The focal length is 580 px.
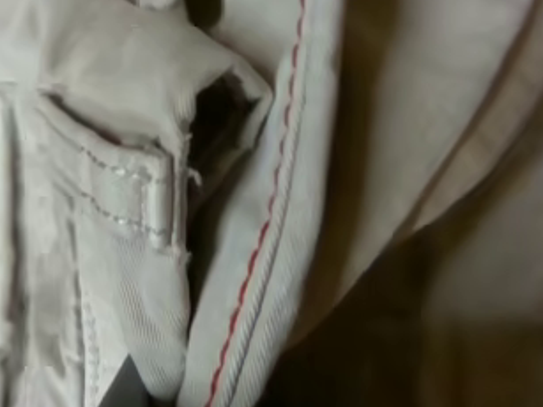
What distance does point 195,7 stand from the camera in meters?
0.15

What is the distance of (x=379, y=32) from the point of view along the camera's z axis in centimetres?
13.4

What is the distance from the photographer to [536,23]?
131mm

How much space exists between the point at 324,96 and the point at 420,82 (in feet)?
0.14

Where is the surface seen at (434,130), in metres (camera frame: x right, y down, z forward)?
(0.035, -0.016, 0.131)

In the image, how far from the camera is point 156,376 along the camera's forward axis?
83 mm

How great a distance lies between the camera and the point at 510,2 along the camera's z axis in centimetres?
12.9

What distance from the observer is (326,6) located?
3.82 inches

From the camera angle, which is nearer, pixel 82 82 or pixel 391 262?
pixel 82 82

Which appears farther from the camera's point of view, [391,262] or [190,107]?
[391,262]

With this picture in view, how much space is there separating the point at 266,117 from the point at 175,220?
27 mm

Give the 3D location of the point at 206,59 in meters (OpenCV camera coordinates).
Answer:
(-0.012, -0.027, 0.107)

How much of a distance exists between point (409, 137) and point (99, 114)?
69 mm

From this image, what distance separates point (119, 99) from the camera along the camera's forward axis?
0.12 m

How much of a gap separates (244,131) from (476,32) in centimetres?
5.9

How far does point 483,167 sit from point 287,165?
0.06 meters

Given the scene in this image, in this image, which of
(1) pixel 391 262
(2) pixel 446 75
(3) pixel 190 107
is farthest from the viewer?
(1) pixel 391 262

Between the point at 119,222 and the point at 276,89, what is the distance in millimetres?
43

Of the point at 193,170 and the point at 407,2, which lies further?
the point at 407,2

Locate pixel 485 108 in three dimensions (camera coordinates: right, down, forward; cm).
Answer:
(4.7, -2.1, 13.4)

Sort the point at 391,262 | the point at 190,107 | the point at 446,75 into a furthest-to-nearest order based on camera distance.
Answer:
the point at 391,262
the point at 446,75
the point at 190,107

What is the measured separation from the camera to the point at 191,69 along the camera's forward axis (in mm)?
107

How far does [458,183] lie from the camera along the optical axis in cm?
13.7
